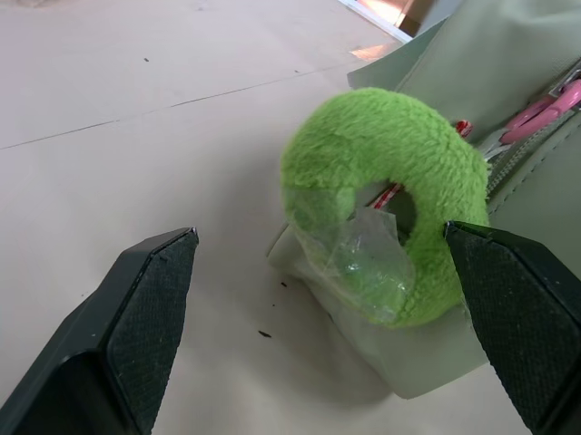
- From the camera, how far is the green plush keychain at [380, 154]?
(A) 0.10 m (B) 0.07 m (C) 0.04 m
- A
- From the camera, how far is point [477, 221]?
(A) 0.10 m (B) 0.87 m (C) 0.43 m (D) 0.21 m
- A
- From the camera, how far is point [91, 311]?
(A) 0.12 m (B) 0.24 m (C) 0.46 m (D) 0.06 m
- D
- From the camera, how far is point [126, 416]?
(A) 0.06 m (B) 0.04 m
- A
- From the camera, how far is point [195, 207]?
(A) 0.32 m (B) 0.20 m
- B
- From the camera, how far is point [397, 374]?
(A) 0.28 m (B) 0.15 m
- B
